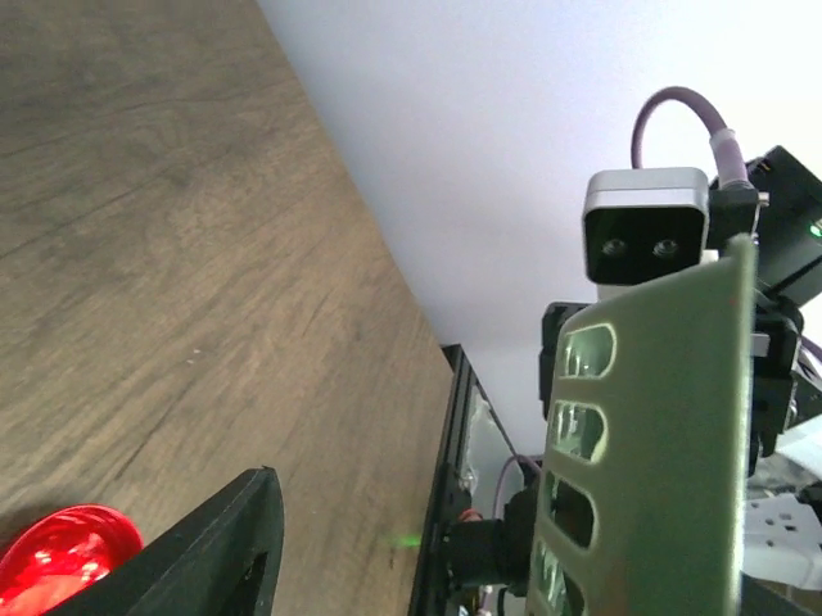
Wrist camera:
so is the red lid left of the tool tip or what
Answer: Yes.
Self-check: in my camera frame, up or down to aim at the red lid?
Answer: Down.
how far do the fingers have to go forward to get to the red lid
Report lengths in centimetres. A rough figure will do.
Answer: 8 centimetres.
